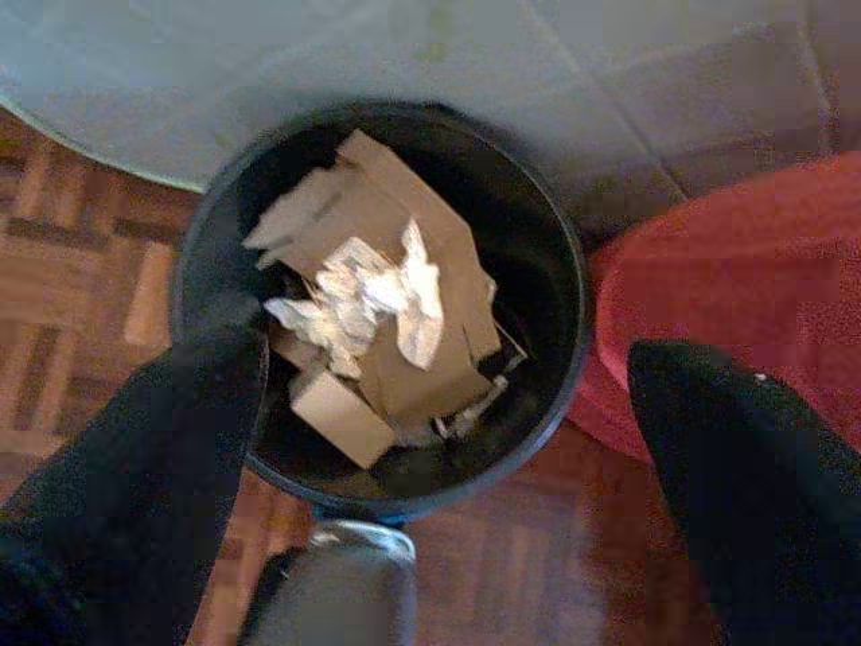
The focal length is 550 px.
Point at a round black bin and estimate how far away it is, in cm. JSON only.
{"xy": [219, 279], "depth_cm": 42.8}
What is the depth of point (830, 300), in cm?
20.3
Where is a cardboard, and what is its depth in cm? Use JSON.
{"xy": [324, 403], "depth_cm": 42.3}
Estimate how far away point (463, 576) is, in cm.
61.5
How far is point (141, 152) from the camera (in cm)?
60.1
